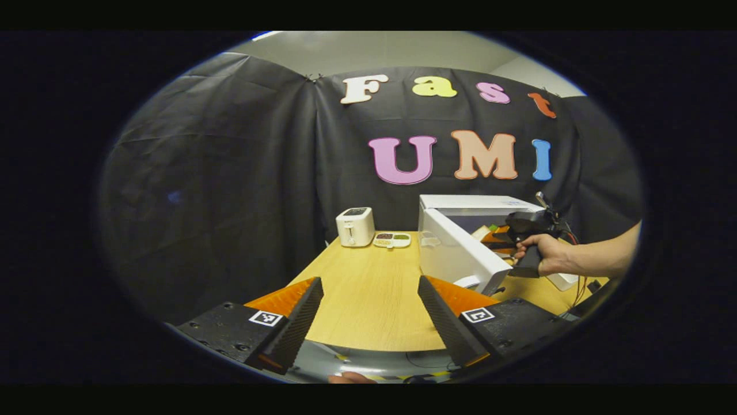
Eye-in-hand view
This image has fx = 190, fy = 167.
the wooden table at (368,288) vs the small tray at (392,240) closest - The wooden table
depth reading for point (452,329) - 68mm
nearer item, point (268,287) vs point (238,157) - Point (238,157)
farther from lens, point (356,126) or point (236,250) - Point (356,126)
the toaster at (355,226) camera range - 715mm
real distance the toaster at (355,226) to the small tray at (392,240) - 199mm
